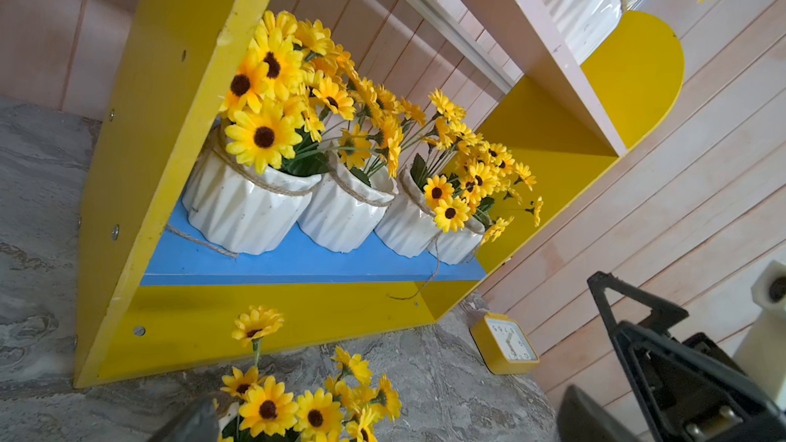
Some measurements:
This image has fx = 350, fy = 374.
Prompt: Which half of the photo would you search to find the part of the blue board at x=186, y=261, left or right?
Response: Left

Prompt: If you faced the camera, which of your ears, left or right, would be farther from the twine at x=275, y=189?
Response: Left

